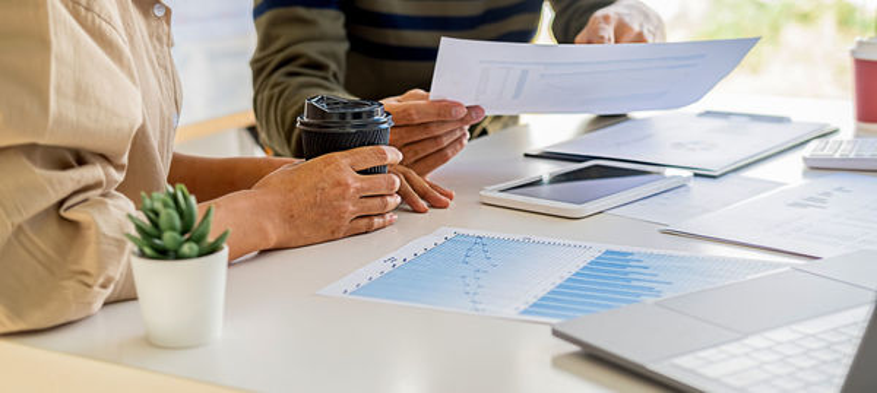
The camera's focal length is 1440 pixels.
Query: Find which of the printed document held in hand at x=581, y=75 and the disposable coffee cup at x=866, y=85 lies farther from the camera.
Result: the disposable coffee cup
Query: Can you estimate how long the disposable coffee cup at x=866, y=85 is? Answer in m.
Result: 0.11 metres
Query: How long would the printed document held in hand at x=581, y=75 be if I held it up to a ruler? Answer in m.
Result: 0.31 metres
